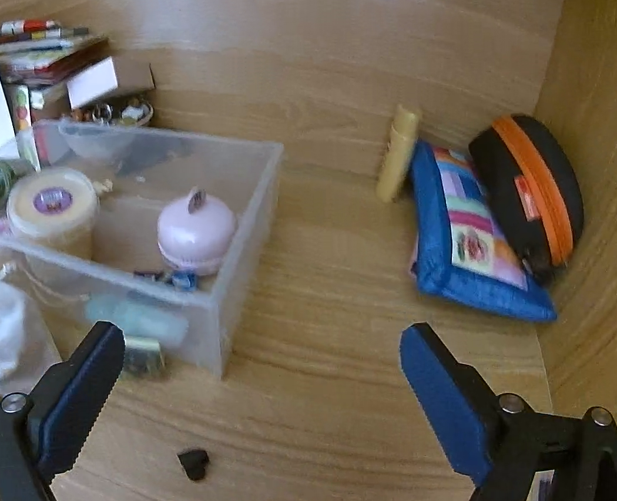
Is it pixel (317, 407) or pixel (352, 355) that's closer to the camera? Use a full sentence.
Looking at pixel (317, 407) and pixel (352, 355), the camera sits closer to pixel (317, 407).
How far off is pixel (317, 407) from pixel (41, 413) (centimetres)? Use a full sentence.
In the real scene, pixel (41, 413) and pixel (317, 407) are separated by 17.3 cm, point to point.
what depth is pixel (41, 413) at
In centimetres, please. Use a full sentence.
The depth at pixel (41, 413) is 5.6 cm.
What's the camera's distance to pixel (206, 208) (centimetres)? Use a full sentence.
Along the camera's viewing axis, pixel (206, 208) is 25.1 cm out.
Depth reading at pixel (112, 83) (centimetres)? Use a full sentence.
The estimated depth of pixel (112, 83) from the camera is 29.2 cm.
